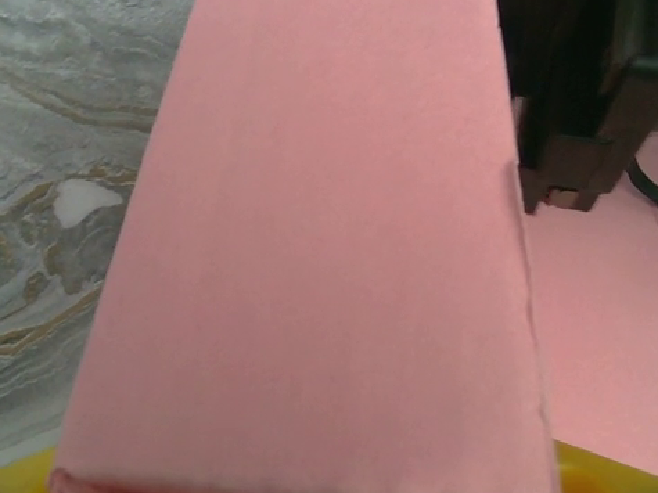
Question: distance from camera to point <220, 173>? [centimetres] A rough figure will do. Number only.
Answer: 7

Question: distance from camera to point <27, 38>? [centimetres] A rough figure will do. Number only.
Answer: 21

Question: How far back from the lens is point <20, 261>? [centimetres] A rough figure will do. Number only.
Answer: 17

